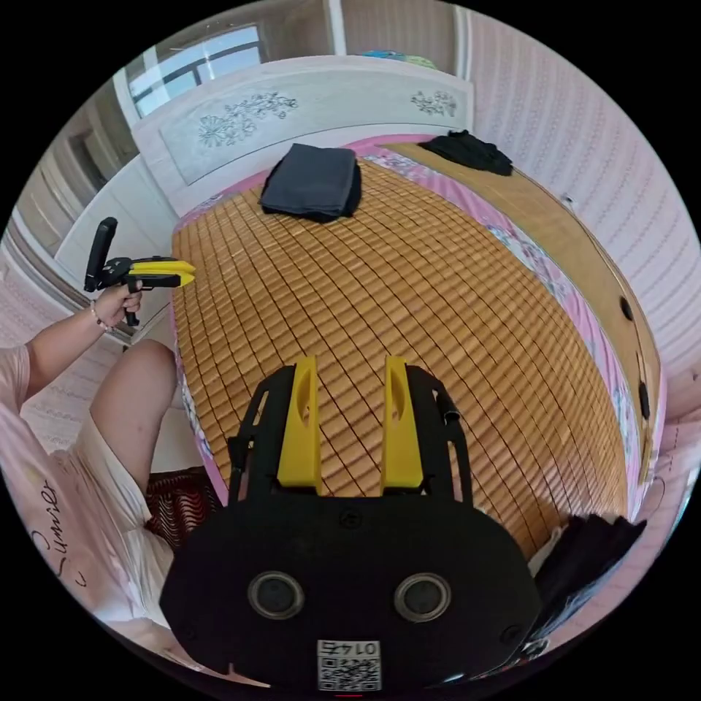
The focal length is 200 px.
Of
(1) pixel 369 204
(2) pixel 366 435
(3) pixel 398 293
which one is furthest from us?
(1) pixel 369 204

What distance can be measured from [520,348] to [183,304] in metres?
0.715

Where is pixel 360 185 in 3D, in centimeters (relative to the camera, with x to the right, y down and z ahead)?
(2.7, -46.8, 44.5)

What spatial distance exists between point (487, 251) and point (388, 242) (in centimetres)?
24.9

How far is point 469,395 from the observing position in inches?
11.19

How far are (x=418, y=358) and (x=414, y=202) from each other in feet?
1.496

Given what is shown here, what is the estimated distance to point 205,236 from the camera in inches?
18.12

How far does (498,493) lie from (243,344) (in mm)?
488

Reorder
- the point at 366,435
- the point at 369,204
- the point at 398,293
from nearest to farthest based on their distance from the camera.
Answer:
the point at 366,435
the point at 398,293
the point at 369,204

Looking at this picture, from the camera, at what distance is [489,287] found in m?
0.352

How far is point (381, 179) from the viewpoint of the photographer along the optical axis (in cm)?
50.7

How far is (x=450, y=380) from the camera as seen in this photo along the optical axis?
294 mm

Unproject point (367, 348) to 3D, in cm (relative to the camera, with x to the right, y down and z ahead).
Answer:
(2.6, -1.3, 31.4)

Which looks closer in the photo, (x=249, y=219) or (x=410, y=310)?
(x=410, y=310)

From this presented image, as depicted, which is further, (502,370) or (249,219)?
(249,219)

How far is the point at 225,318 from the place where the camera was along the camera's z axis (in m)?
0.347

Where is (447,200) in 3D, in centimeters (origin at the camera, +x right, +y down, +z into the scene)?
(28.7, -46.4, 46.2)

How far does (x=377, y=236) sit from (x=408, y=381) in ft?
1.359

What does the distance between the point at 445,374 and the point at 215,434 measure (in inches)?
14.83

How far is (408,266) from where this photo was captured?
0.369m

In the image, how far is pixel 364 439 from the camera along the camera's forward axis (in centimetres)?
26.8

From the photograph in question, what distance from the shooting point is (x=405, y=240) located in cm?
39.5
